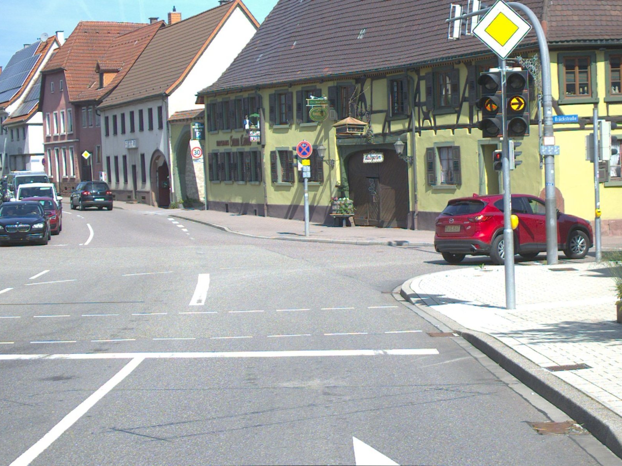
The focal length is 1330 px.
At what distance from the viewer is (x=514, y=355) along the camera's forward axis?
12.8 metres

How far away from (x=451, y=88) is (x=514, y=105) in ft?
11.7

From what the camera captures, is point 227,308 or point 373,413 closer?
point 373,413

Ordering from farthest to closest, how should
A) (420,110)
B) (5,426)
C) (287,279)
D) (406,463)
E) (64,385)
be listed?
(420,110) > (287,279) > (64,385) > (5,426) > (406,463)

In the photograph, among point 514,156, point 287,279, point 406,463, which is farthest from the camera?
point 514,156

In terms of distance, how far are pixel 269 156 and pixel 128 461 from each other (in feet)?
176

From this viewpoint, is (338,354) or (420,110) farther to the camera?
(420,110)

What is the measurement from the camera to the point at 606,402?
9407 millimetres

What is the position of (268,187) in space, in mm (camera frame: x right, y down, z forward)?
(-1970, -2078, 61393)

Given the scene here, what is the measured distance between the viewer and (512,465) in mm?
7927

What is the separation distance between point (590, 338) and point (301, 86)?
4458 cm

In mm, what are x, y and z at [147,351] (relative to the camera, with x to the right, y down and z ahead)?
(-1811, 1304, 14738)

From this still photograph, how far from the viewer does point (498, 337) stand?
1469 centimetres

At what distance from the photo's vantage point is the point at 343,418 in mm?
9707

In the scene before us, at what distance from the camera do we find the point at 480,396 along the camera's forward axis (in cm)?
1082

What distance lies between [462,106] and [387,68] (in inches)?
187

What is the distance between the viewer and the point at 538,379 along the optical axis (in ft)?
37.2

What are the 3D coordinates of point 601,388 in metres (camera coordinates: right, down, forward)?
(2.20, 1.17, 10.04)

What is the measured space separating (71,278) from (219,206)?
128 ft

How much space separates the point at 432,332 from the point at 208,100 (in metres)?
58.8

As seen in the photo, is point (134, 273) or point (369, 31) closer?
point (134, 273)

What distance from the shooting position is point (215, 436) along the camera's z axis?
9032mm

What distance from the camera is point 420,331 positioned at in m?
16.5
